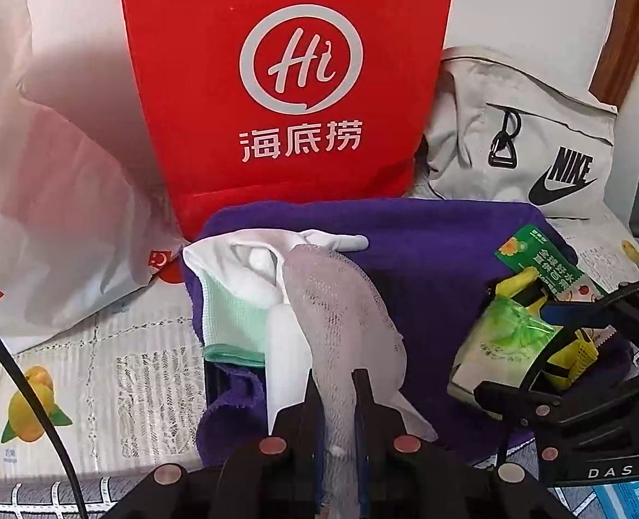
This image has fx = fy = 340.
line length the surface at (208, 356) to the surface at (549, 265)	30 cm
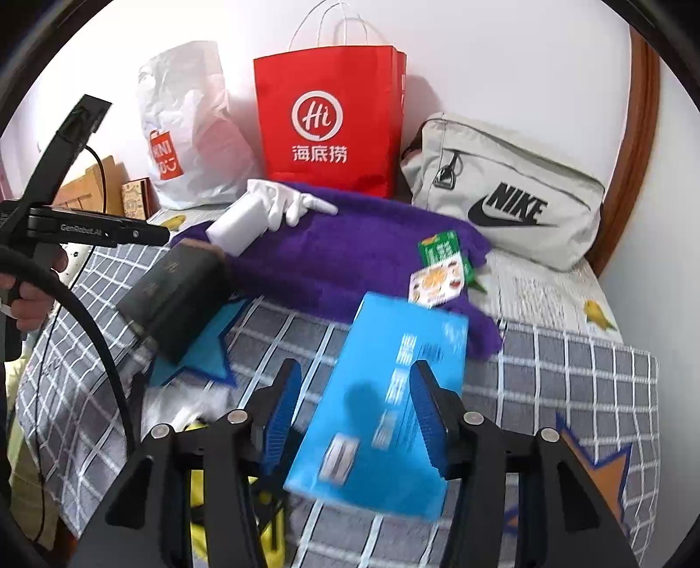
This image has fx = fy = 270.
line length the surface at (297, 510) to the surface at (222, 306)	22 cm
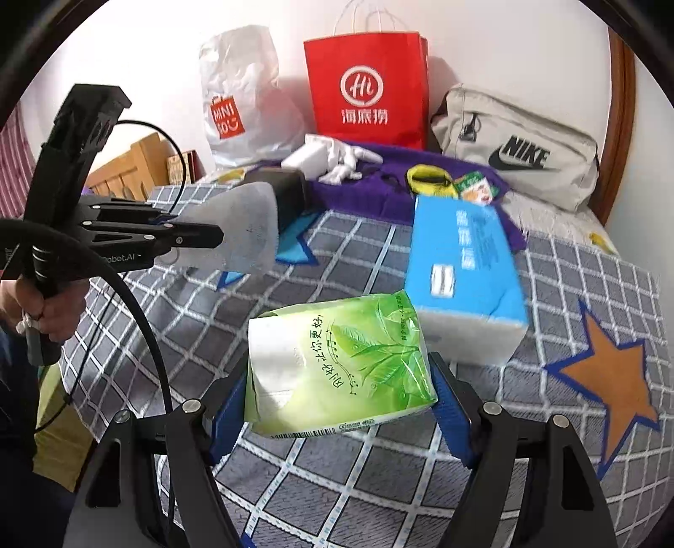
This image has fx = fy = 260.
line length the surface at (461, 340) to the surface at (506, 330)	3 cm
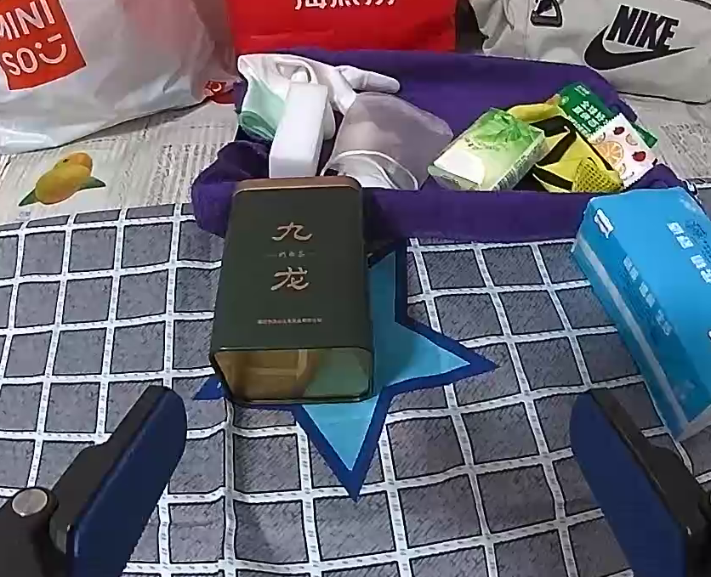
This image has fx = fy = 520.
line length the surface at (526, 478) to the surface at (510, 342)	9 cm
